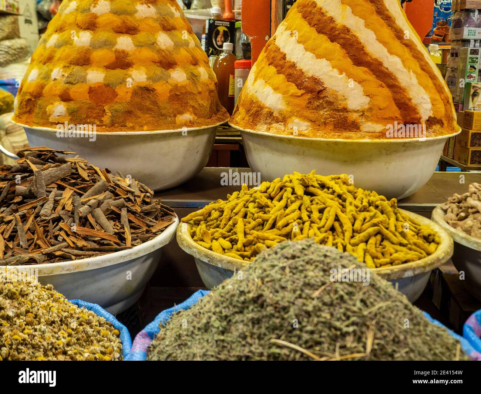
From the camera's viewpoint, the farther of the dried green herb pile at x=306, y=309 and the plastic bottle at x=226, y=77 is the plastic bottle.
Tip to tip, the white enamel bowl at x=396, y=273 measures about 13.8 inches.
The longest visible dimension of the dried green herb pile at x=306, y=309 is 12.2 inches.
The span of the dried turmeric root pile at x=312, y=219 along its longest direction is 14.0 inches.
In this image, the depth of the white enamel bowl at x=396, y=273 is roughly 35.0 inches.
